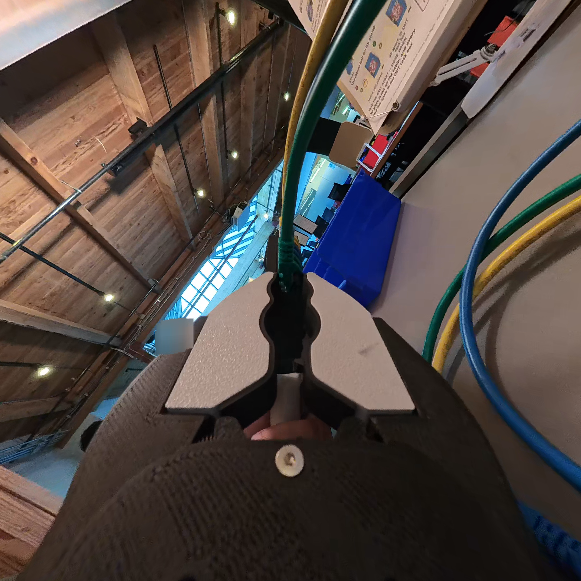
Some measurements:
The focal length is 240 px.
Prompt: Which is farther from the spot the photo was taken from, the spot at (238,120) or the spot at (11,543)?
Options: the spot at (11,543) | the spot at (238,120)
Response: the spot at (238,120)

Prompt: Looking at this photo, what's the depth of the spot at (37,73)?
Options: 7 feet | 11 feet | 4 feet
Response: 7 feet

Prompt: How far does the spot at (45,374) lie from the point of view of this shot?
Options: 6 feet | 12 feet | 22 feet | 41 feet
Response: 12 feet

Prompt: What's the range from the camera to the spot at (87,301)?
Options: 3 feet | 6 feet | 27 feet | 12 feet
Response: 12 feet

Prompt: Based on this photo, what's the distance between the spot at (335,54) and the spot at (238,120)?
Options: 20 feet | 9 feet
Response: 20 feet

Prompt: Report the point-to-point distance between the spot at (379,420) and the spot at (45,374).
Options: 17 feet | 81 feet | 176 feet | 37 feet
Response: 17 feet

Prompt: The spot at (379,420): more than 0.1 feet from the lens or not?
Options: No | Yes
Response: Yes

